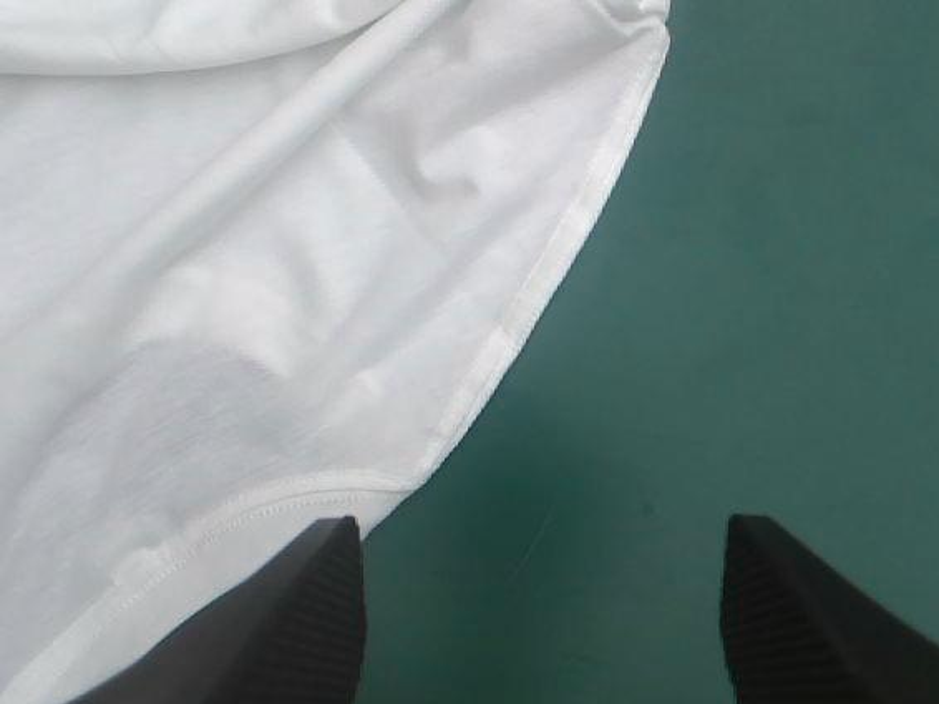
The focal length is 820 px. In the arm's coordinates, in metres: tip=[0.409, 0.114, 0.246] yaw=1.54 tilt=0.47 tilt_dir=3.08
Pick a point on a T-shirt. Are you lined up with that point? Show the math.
T-shirt: pixel (249, 249)
Spot straight below the gripper: (521, 504)
Error right in the picture ~ -0.094 m
Error up in the picture ~ 0.083 m
Picture right, in the arm's axes = (cos(yaw), sin(yaw)) = (cos(1.54), sin(1.54)) = (0.031, 1.000)
Picture up, in the arm's axes = (-sin(yaw), cos(yaw)) = (-1.000, 0.031)
Move = error right * picture right + error up * picture up = -0.094 * (0.031, 1.000) + 0.083 * (-1.000, 0.031) = (-0.086, -0.091) m
Goal = tip + move = (0.409, 0.114) + (-0.086, -0.091) = (0.323, 0.023) m
Distance to move = sqrt((-0.086)**2 + (-0.091)**2) = 0.125 m
Lined up (within 0.02 m)? 0.125 >= 0.02, so no
